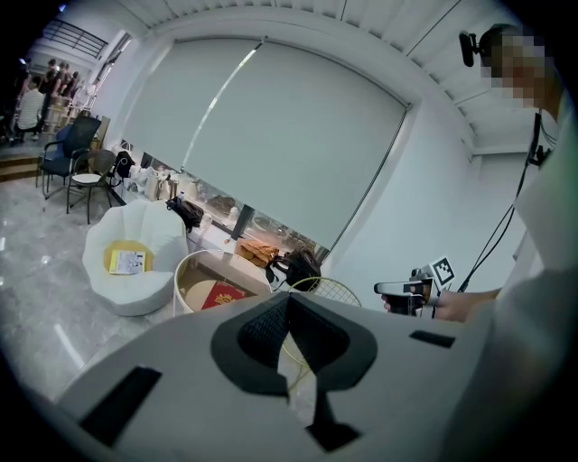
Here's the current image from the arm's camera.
**Is the surface at column 326, row 157 less than 40 centimeters away from where the picture was taken?**
nope

**Is the camera closer to the book at pixel column 221, row 294 than to the surface at column 229, row 112?**
yep

